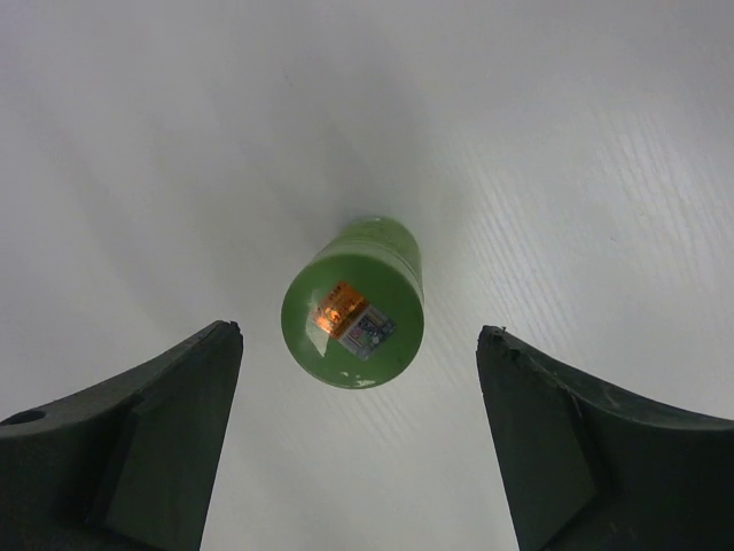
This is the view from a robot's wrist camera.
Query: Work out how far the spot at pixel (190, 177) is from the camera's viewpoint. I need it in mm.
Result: 254 mm
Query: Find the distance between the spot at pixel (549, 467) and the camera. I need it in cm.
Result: 9.1 cm
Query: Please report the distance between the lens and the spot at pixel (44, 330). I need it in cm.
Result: 28.9 cm
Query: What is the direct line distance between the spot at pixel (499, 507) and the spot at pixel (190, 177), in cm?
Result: 27.8 cm
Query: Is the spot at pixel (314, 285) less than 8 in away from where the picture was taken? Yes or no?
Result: yes
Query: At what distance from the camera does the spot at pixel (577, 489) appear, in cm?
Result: 7.9 cm
